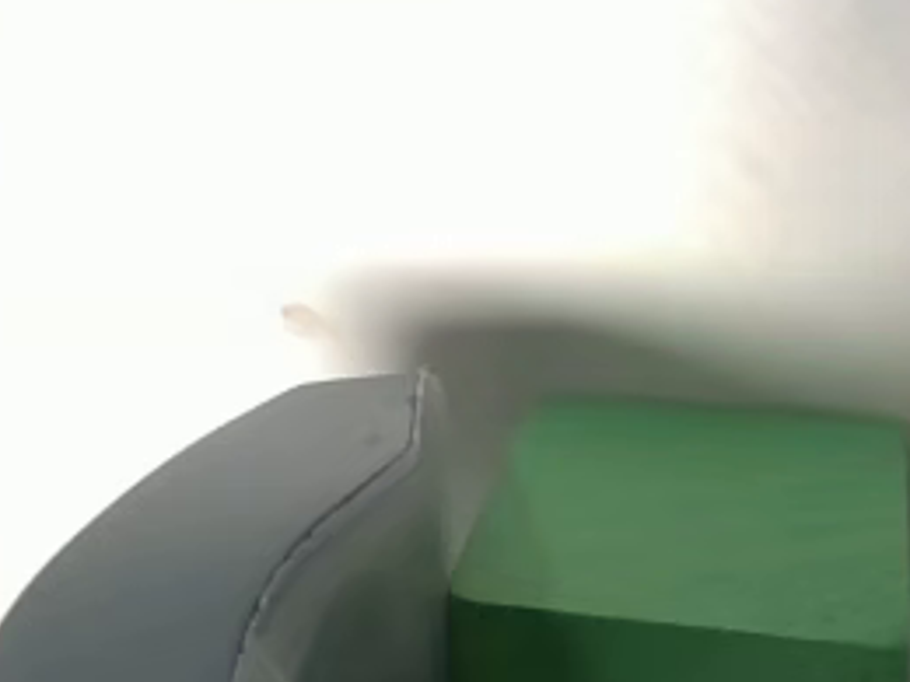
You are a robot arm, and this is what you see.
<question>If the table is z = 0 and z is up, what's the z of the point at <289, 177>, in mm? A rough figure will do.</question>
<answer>Approximately 0 millimeters</answer>
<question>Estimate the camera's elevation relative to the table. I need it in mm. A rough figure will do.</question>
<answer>Approximately 134 millimeters</answer>
